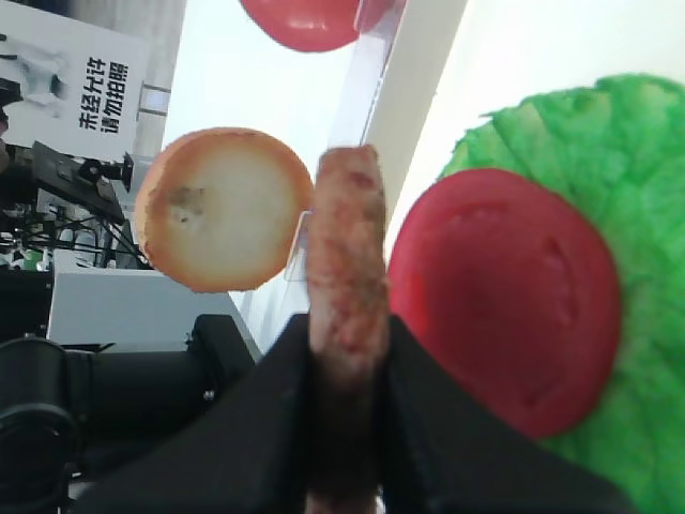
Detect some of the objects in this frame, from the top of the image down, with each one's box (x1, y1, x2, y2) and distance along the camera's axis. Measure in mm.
- white sign: [0, 0, 149, 161]; 2563 mm
- red tomato slice: [241, 0, 392, 52]; 242 mm
- green lettuce leaf: [440, 75, 685, 514]; 138 mm
- bread bun: [136, 128, 313, 292]; 276 mm
- red tomato slice: [389, 169, 621, 438]; 157 mm

